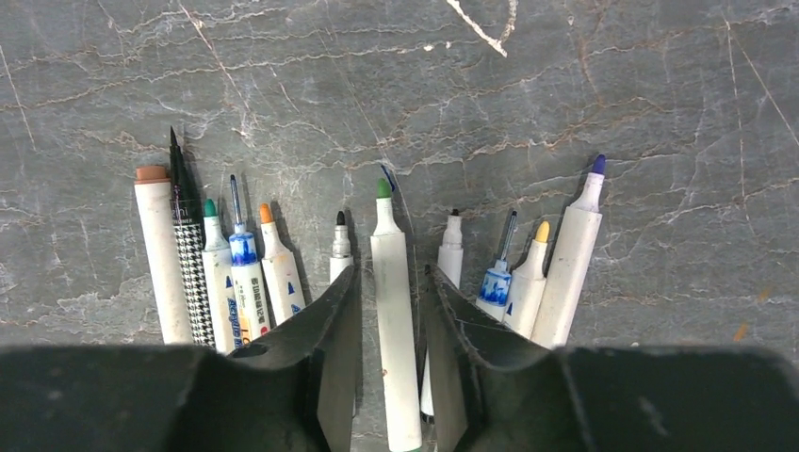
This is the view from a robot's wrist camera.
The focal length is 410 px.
what is distance of the blue pen near <492, 300> to the camera
In millimetres, please.
151
Operator question: is the blue pen near <492, 300> to the gripper's left in this view? Answer yes or no.
No
